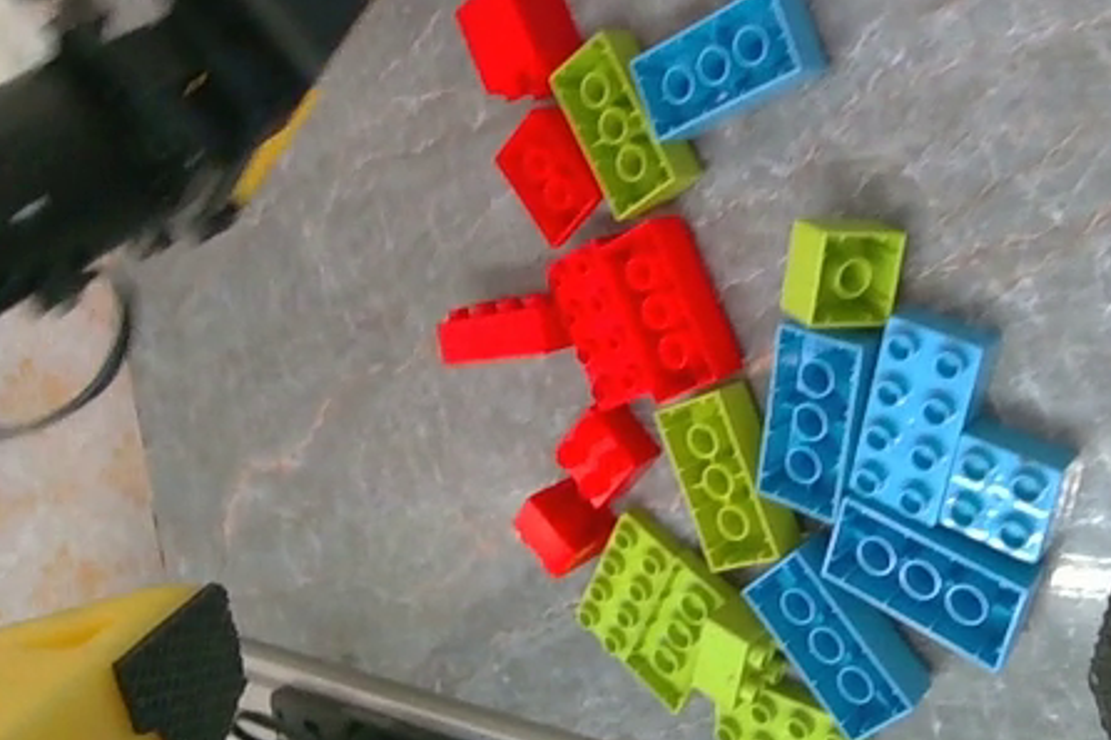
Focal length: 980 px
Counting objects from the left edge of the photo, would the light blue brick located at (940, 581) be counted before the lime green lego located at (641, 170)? no
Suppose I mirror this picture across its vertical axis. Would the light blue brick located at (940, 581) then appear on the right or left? left
